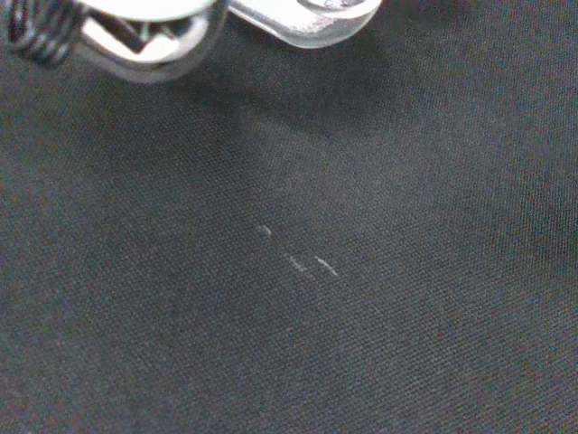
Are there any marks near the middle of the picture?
Yes, a few pale ones
how far away is the spot seen at (298, 262) from the camera in this shot
I need it in m. Just the number.
0.120
between the surface at (525, 34) and the surface at (78, 112) which is further from camera
surface at (525, 34)
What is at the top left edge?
It is a shiny, silvery metal part with a black coil beside it.
Determine the distance from the surface at (532, 221) to the spot seen at (298, 262). I need it in m. Just the number.
0.058
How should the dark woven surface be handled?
Touch it gently and avoid dragging hard metal edges across it, so it doesn't get scuffed or snagged.
